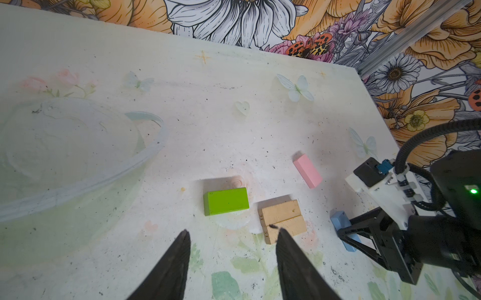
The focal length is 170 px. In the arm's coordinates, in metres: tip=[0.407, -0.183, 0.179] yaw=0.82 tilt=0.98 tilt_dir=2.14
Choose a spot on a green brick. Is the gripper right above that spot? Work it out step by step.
Green brick: at (229, 200)
Going straight down, the gripper lands at: (191, 239)
Gap right in the picture ~ 0.045 m
Gap up in the picture ~ 0.046 m
Picture right, in the arm's axes = (cos(yaw), sin(yaw)) = (cos(0.82), sin(0.82)) = (0.682, 0.731)
Picture up, in the arm's axes = (-sin(yaw), cos(yaw)) = (-0.731, 0.682)
Move = gap right * picture right + gap up * picture up = 0.045 * (0.682, 0.731) + 0.046 * (-0.731, 0.682) = (-0.003, 0.064) m
Target = tip + move = (0.407, -0.183) + (-0.003, 0.064) = (0.404, -0.119) m
Distance to move = sqrt((-0.003)**2 + 0.064**2) = 0.064 m
Lined up (within 0.02 m)? 0.064 >= 0.02, so no
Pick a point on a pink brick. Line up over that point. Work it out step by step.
Pink brick: at (313, 178)
Going straight down, the gripper lands at: (191, 239)
Gap right in the picture ~ 0.224 m
Gap up in the picture ~ 0.097 m
Picture right, in the arm's axes = (cos(yaw), sin(yaw)) = (cos(0.82), sin(0.82)) = (0.682, 0.731)
Picture up, in the arm's axes = (-sin(yaw), cos(yaw)) = (-0.731, 0.682)
Move = gap right * picture right + gap up * picture up = 0.224 * (0.682, 0.731) + 0.097 * (-0.731, 0.682) = (0.082, 0.230) m
Target = tip + move = (0.407, -0.183) + (0.082, 0.230) = (0.489, 0.047) m
Distance to move = sqrt(0.082**2 + 0.230**2) = 0.244 m
Lined up to begin with (within 0.02 m)? 0.244 >= 0.02, so no
